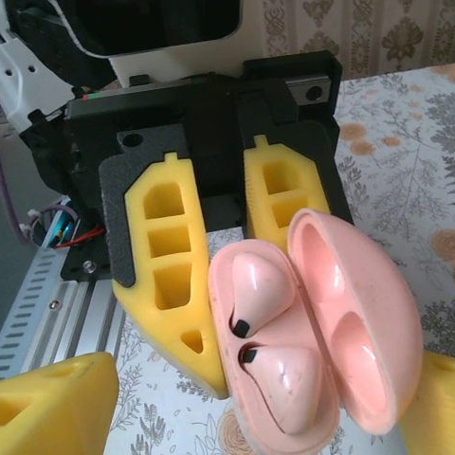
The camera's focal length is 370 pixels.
(1) How should I move, left or right, to get my gripper in line with the case at pixel 353,313?
Solution: My answer: right.
(2) Vertical misalignment, gripper frame, to the earbud at pixel 263,288: how much and which way?
Solution: That's 1.1 in up, gripper frame.
(3) Along the viewing direction, how far away is the case at pixel 353,313?
Solution: 2.8 in, roughly.
(4) you need to point at the case at pixel 353,313 - up or down in your camera picture?
Solution: Looks like up.
